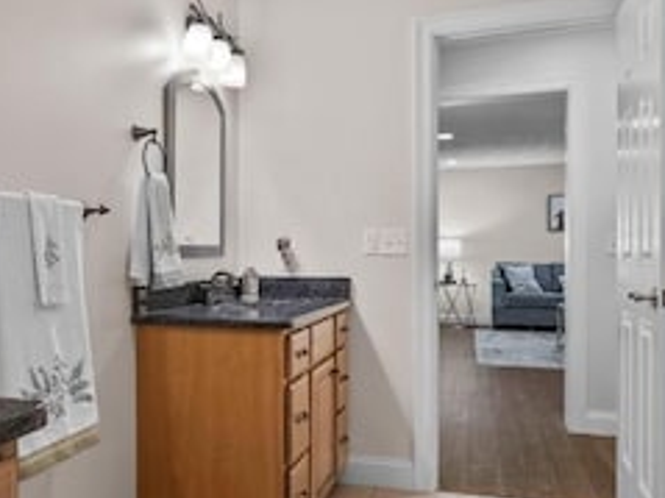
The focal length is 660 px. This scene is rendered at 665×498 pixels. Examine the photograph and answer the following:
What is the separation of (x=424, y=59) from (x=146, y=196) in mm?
1443

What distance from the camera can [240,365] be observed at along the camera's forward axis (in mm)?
2061

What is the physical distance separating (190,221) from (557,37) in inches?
97.8

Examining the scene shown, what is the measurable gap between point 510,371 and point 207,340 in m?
4.11

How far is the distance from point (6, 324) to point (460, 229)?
8715 mm

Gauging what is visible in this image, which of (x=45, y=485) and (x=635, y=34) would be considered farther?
(x=635, y=34)

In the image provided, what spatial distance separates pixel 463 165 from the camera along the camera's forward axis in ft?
31.3

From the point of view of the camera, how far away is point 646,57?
2234 mm

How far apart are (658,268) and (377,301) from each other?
1.19 metres

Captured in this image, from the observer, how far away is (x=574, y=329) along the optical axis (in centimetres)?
391

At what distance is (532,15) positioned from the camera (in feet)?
9.46

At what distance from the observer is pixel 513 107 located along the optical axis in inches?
244

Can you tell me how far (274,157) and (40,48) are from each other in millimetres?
1501

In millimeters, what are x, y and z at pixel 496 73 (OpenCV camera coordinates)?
(898, -1032, 4016)

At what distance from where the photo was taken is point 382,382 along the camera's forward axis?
2997mm

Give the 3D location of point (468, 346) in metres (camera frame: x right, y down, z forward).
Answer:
(1.33, 1.02, 7.31)

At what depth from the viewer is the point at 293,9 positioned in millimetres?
3045

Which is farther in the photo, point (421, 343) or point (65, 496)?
point (421, 343)

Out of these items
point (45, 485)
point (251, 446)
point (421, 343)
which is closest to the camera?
point (45, 485)

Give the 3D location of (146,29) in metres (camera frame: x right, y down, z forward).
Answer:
(-0.68, -0.77, 2.21)

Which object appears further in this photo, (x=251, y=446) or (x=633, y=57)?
(x=633, y=57)

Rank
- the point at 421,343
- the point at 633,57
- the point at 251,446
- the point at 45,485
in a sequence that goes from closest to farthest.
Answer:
the point at 45,485 → the point at 251,446 → the point at 633,57 → the point at 421,343

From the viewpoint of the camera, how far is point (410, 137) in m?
2.94
